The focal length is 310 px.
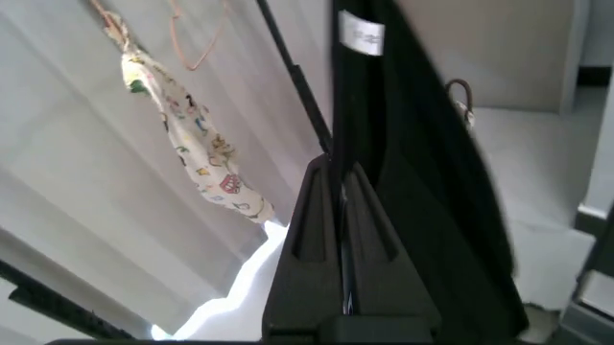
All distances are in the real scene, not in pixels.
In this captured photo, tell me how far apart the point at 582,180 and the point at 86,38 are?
1.534 metres

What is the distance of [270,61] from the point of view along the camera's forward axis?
1085 mm

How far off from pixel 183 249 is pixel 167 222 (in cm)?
11.5

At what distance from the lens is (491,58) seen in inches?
51.94

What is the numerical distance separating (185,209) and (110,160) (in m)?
0.271

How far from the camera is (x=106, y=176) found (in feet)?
2.859

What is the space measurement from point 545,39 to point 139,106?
142.6cm

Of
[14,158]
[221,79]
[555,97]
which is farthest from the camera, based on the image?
[555,97]

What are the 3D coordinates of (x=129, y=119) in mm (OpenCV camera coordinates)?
(-497, -154, 875)

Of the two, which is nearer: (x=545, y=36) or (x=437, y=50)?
(x=545, y=36)

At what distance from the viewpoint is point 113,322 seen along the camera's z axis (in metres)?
1.006

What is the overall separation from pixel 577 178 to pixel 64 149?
1.559m

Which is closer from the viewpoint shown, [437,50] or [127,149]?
[127,149]

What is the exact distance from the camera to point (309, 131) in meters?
1.258

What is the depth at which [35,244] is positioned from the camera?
0.838 meters

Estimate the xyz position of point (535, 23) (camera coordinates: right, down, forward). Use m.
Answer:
(0.854, -0.557, 1.143)

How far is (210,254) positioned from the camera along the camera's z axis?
1.117 m

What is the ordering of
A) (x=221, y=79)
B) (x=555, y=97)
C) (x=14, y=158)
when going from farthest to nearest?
(x=555, y=97) → (x=221, y=79) → (x=14, y=158)

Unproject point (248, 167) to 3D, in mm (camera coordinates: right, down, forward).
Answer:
(-205, -23, 1146)

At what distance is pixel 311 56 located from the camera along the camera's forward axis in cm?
116.7

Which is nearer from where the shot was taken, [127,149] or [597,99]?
[127,149]

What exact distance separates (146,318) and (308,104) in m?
0.922

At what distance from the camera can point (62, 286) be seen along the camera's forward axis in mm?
902
